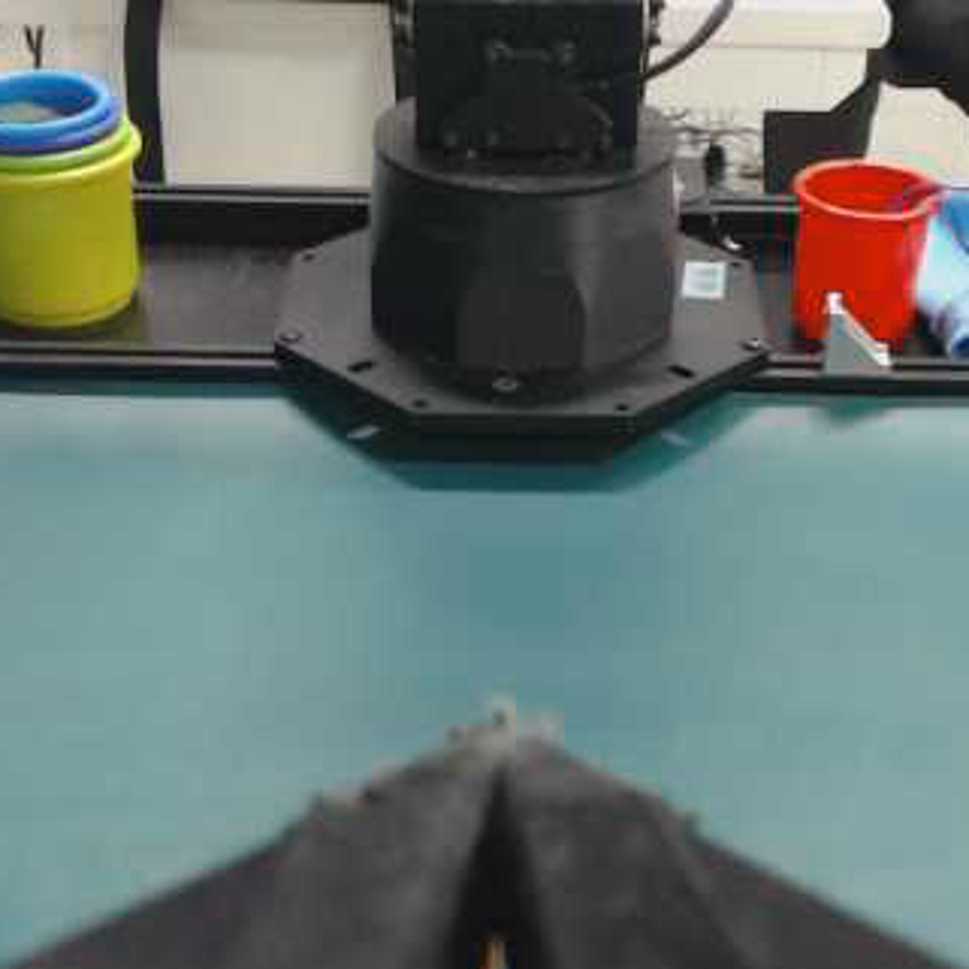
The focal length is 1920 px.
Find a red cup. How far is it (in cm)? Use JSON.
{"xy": [855, 246], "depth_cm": 80.8}
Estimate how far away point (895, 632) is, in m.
0.677
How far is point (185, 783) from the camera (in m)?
0.597
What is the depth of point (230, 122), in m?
1.949
